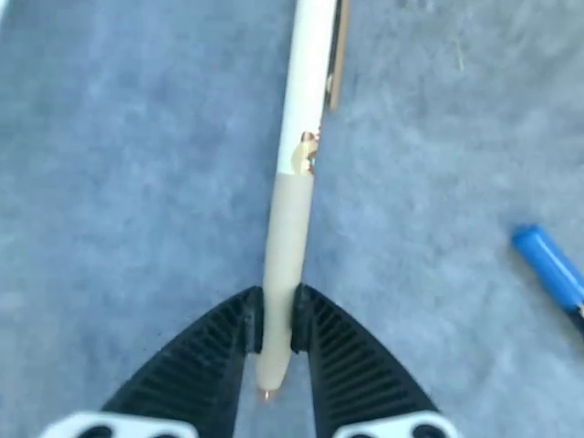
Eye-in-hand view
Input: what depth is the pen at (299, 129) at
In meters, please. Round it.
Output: 0.12 m
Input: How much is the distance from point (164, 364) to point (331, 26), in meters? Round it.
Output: 0.10 m
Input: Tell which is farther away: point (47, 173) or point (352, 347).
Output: Point (47, 173)
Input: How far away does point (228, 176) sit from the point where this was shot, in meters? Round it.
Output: 0.12 m
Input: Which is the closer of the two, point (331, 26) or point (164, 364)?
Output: Point (164, 364)
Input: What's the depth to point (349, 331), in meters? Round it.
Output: 0.10 m
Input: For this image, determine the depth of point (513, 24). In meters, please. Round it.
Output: 0.11 m
